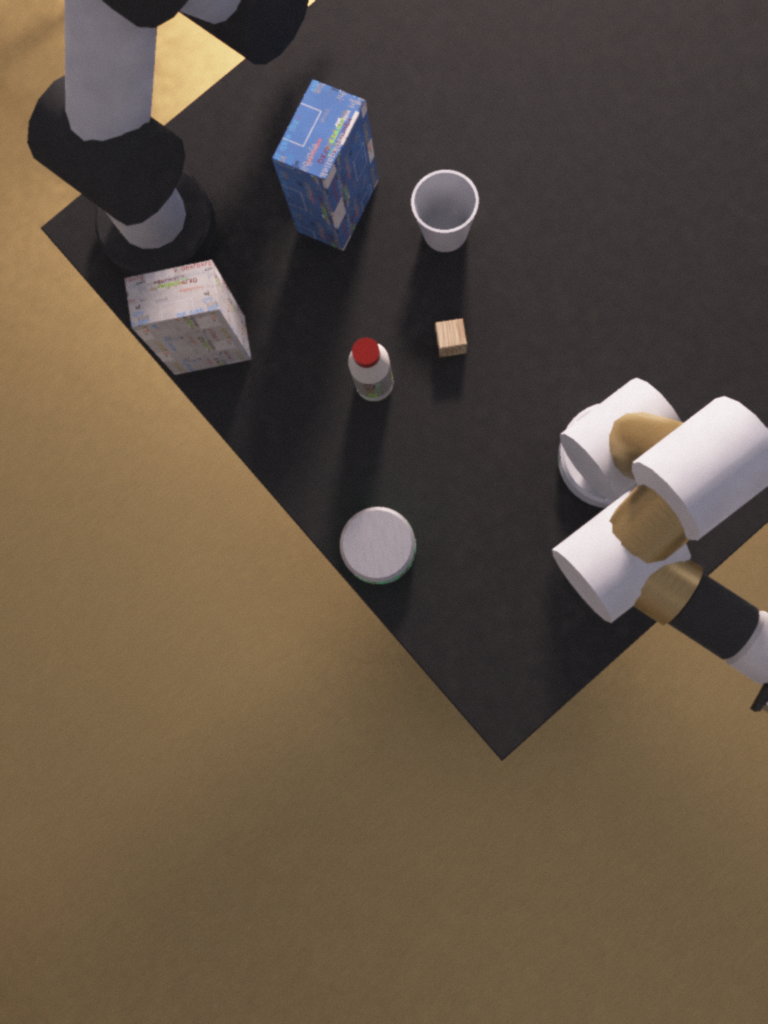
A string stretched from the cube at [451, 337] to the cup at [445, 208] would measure 0.172 metres.
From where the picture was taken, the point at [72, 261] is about 1.231 metres away.
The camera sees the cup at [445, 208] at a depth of 1.196 metres.
